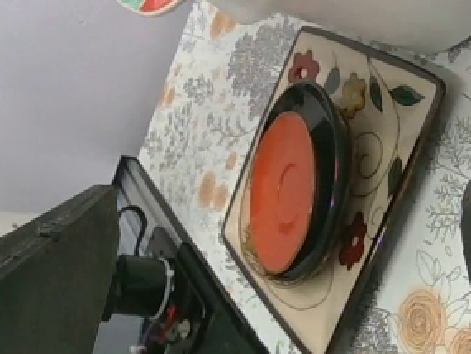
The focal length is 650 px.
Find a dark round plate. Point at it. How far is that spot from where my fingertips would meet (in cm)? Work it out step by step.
Where the fingertips would meet: at (290, 197), depth: about 14.9 cm
Dark round plate: at (280, 167), depth: about 51.2 cm
Forward = object depth - fingertip depth = 51.2 - 14.9 = 36.3 cm
Right of the fingertips: about -1.1 cm
Down from the fingertips: about 2.4 cm
Total distance = sqrt(forward^2 + right^2 + down^2) = sqrt(36.3^2 + (-1.1)^2 + 2.4^2) = 36.4 cm
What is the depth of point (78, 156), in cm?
94.3
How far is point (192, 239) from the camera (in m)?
0.702
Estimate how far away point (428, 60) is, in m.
0.448
